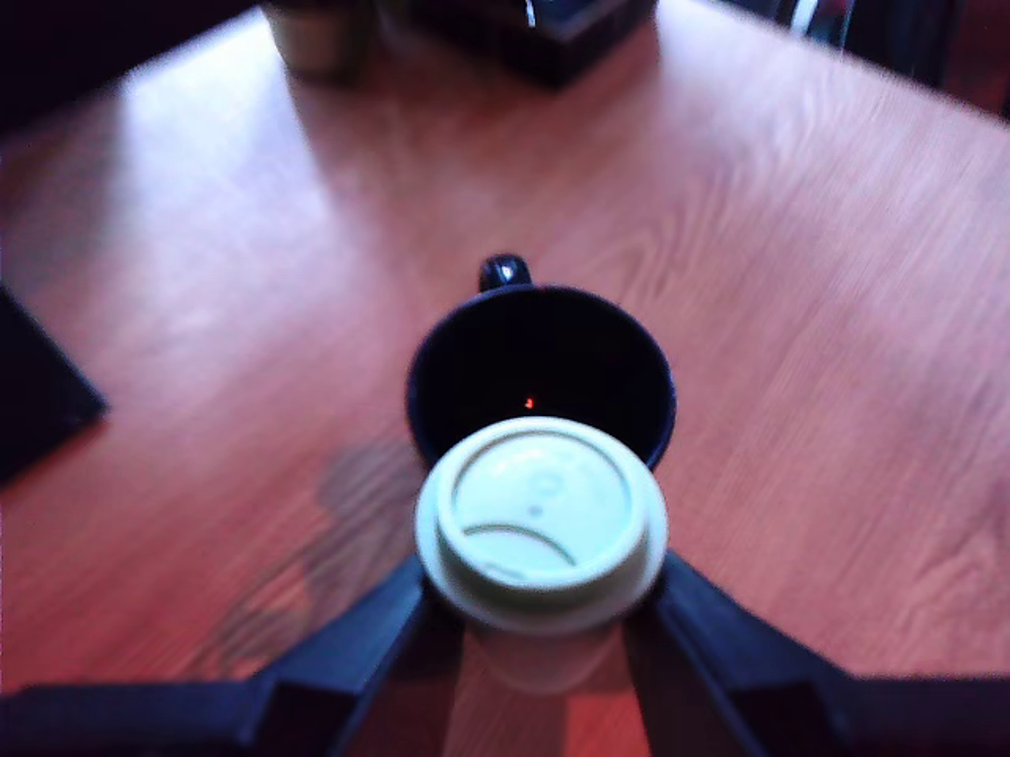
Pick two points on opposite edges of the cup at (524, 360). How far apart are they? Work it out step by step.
True size: about 7.9 cm
Edge pixels: (412, 360), (668, 362)
Apparent size = sqrt((668 - 412)^2 + (362 - 360)^2) = 256 px
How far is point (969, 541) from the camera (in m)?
0.29
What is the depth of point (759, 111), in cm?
42.9
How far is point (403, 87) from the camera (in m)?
0.44
